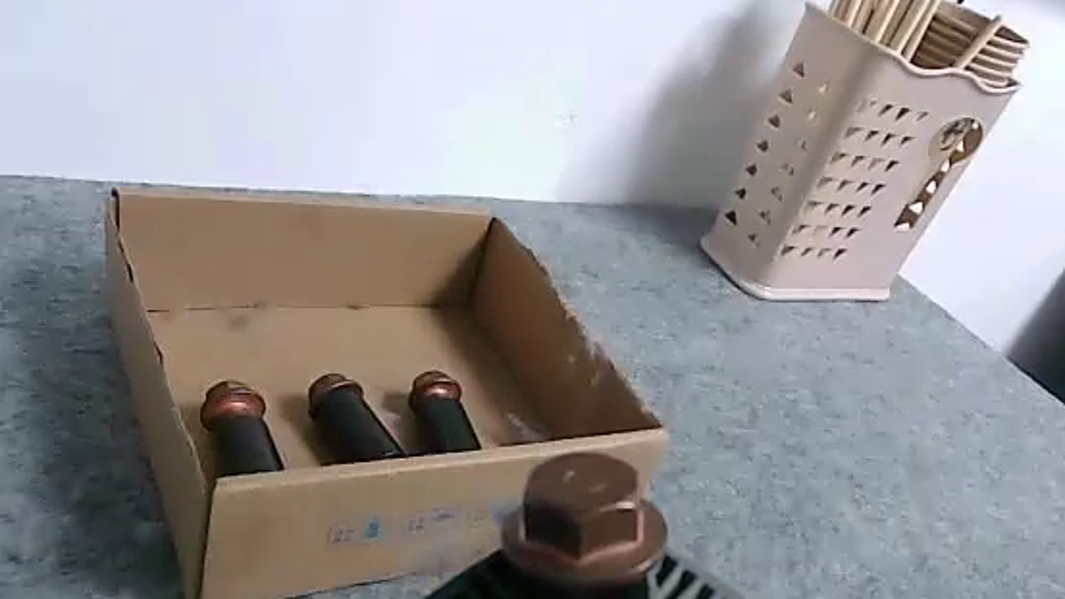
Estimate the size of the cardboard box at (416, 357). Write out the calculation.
True size ≈ 16.3 cm
Opposite edges: (134, 406), (580, 329)
Apparent size = √((580 - 134)² + (406 - 329)²) = 453 px
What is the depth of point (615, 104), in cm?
55.2
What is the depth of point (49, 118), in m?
0.382
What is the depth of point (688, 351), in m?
0.486
